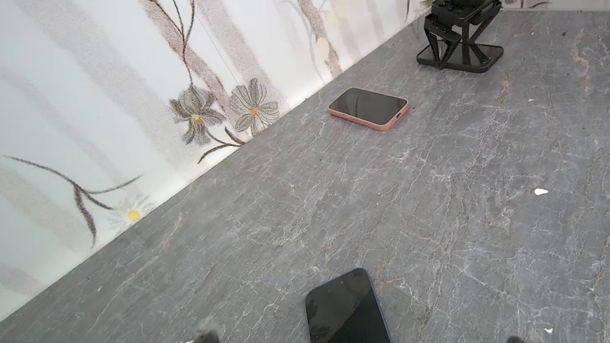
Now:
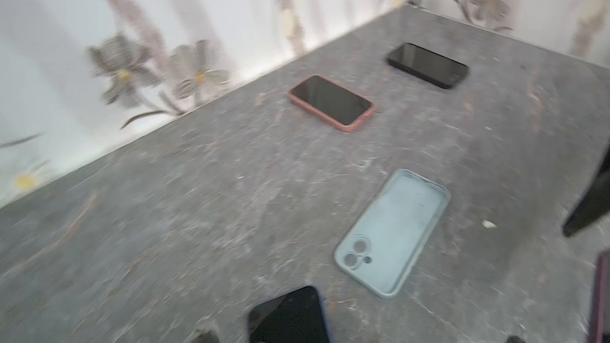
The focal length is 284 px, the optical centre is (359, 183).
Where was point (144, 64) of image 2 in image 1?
[211, 107]
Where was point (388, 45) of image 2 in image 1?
[417, 48]
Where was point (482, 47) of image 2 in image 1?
[516, 26]
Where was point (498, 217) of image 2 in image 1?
[550, 183]
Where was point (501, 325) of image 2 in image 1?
[565, 289]
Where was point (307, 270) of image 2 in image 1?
[356, 256]
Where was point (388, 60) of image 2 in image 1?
[418, 60]
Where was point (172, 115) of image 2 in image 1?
[235, 146]
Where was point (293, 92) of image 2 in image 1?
[332, 107]
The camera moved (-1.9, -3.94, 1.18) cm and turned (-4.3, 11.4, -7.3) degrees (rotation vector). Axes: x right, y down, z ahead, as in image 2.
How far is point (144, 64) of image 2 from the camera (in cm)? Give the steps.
Same point in image 1: (211, 107)
Lens distortion: small, but non-square pixels can throw off triangulation
Depth ≈ 45.5 cm
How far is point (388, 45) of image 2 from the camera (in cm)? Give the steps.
Same point in image 1: (417, 48)
Lens distortion: small, but non-square pixels can throw off triangulation
Depth ≈ 60.4 cm
